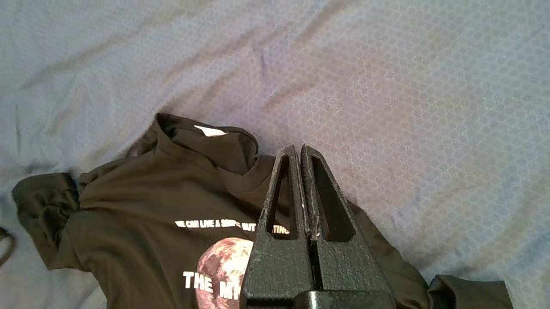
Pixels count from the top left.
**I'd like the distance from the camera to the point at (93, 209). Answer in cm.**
Around 36.5 centimetres

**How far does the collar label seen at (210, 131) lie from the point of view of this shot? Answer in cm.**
Around 31.2 centimetres

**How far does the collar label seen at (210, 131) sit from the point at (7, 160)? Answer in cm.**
Around 37.5 centimetres

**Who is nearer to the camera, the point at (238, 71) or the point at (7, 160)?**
The point at (238, 71)

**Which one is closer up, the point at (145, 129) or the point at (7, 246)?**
The point at (145, 129)

